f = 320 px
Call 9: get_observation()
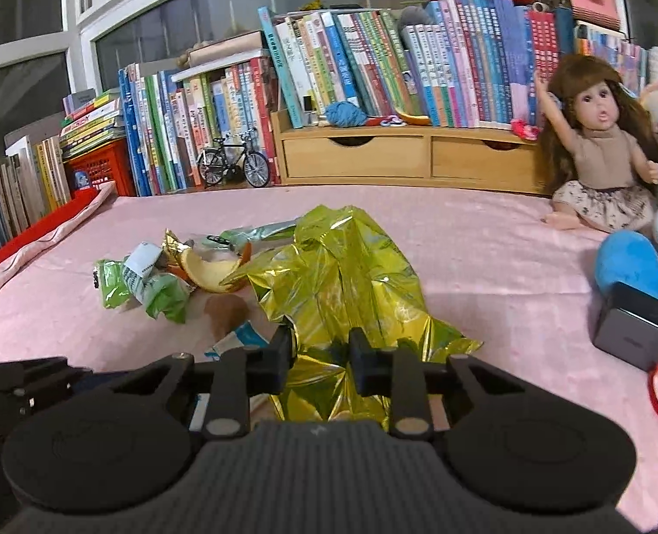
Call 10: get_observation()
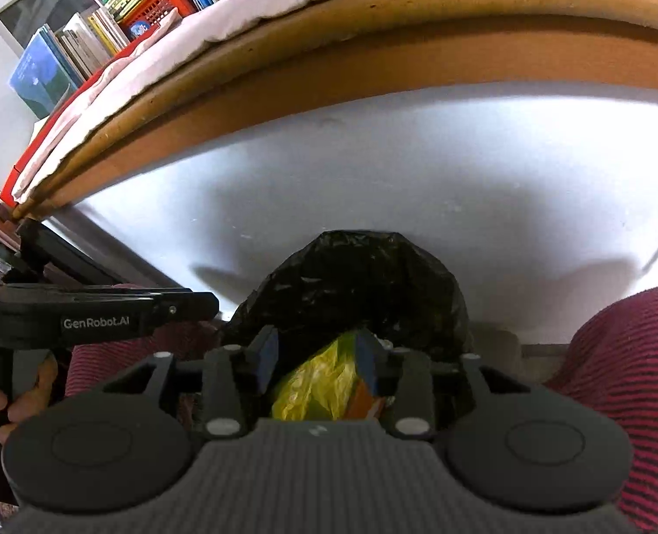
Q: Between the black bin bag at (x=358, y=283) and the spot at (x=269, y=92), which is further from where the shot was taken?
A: The black bin bag at (x=358, y=283).
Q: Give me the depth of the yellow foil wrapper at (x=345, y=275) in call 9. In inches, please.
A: 6.6 inches.
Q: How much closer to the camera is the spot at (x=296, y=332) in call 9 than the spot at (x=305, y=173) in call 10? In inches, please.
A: 5.5 inches.
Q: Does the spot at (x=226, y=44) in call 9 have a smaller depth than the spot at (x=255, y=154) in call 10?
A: No.
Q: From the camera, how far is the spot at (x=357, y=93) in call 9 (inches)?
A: 20.3 inches.
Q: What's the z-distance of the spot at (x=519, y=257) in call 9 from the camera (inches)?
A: 11.5 inches.
